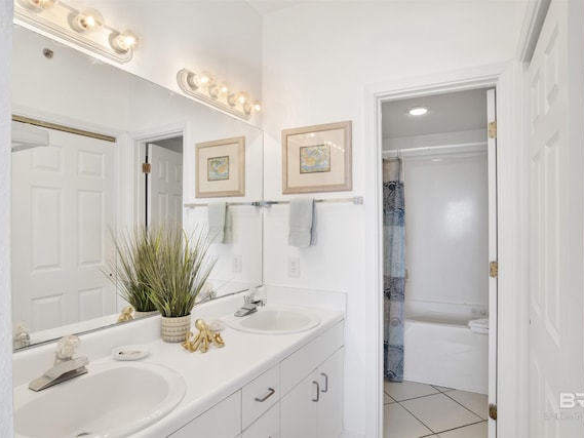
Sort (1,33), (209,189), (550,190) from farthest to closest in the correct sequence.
(209,189) > (550,190) > (1,33)

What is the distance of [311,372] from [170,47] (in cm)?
171

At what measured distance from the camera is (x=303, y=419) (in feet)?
5.45

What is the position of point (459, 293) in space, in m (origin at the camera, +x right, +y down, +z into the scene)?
(1.77, 0.79, 3.78)

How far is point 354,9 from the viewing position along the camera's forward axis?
82.5 inches

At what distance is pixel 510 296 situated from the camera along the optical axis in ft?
5.68

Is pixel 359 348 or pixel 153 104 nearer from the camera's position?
pixel 153 104

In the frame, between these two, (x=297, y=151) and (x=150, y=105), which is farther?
(x=297, y=151)

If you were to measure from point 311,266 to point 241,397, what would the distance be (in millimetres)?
1067

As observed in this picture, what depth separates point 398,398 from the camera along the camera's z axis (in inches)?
107

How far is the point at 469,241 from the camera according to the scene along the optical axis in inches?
147

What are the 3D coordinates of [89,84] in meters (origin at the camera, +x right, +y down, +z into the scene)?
(-0.77, -0.52, 1.40)

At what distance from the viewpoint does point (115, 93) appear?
1.49 m

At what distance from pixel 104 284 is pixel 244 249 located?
3.09 feet

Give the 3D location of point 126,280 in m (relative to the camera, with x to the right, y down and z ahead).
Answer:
(-0.69, 0.26, 1.52)

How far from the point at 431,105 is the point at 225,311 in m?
2.16

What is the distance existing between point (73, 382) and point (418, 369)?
2.67 meters

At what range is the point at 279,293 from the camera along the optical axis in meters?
2.29

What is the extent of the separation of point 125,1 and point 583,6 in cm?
159

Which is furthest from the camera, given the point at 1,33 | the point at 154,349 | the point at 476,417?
the point at 476,417

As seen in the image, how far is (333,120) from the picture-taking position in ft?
7.05

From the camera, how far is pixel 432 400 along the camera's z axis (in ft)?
8.81

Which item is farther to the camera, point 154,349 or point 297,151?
point 297,151
